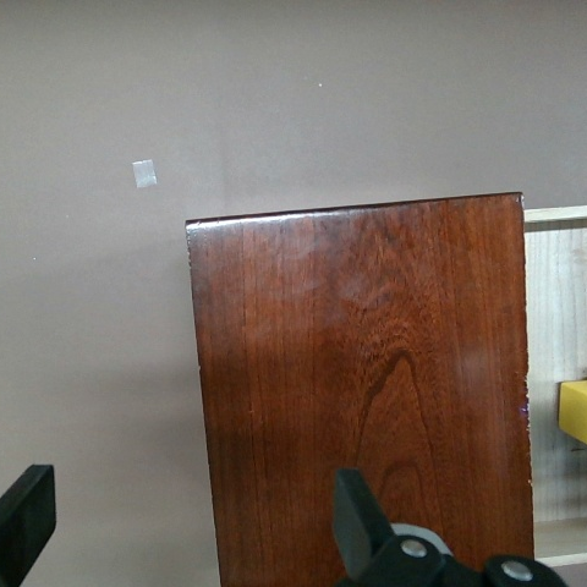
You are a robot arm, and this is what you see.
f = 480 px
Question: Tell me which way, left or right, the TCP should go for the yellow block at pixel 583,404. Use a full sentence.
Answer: In this image, the yellow block at pixel 583,404 sits on the gripper's right.

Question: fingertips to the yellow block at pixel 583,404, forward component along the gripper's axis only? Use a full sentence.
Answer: The approach depth from the fingertips to the yellow block at pixel 583,404 is about 0.268 metres.

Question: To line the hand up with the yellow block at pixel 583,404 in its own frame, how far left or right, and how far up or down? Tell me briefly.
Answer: Shift 0.343 metres right and 0.059 metres down.

